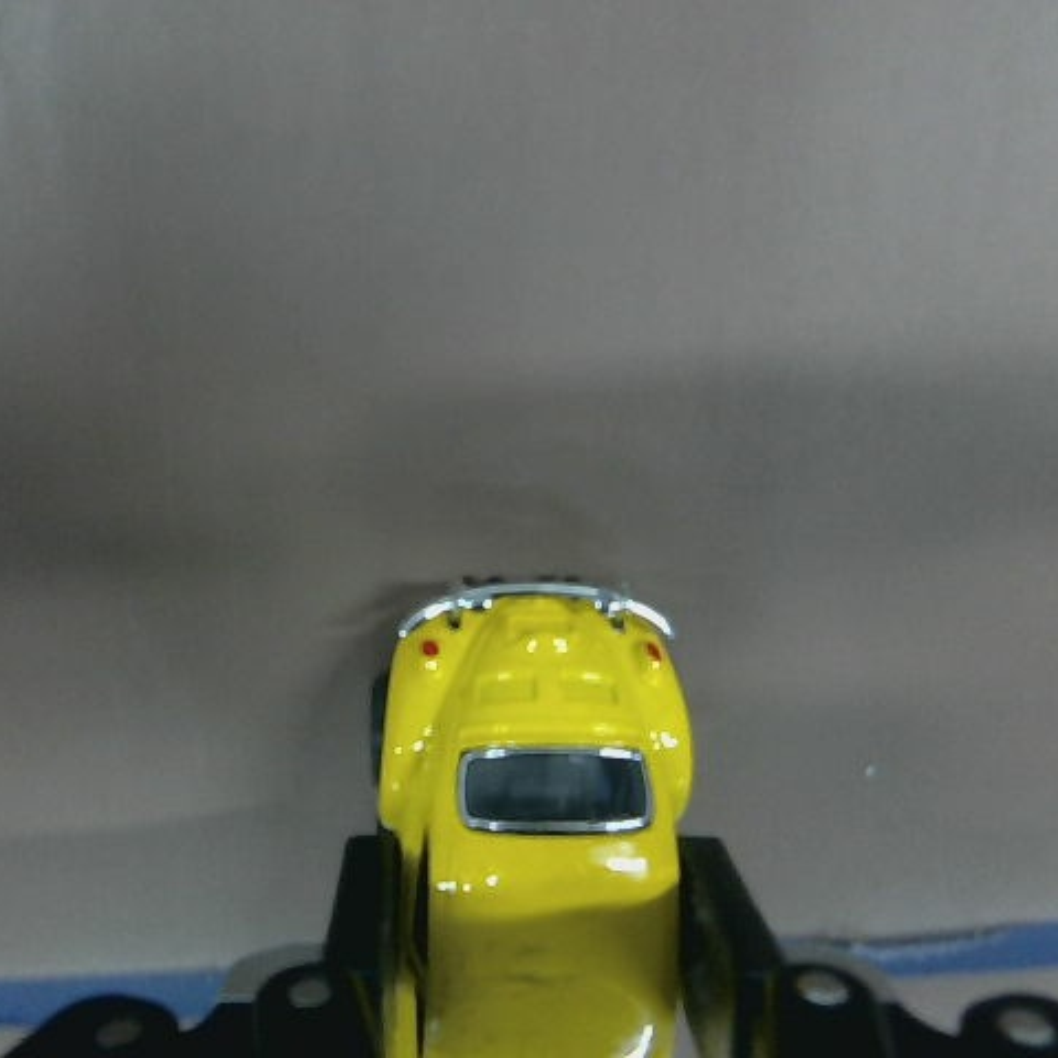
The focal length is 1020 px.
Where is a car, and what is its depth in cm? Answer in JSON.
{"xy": [536, 761], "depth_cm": 13.2}
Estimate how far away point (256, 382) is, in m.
0.15
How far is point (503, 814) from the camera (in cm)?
13.1
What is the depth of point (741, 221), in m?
0.15
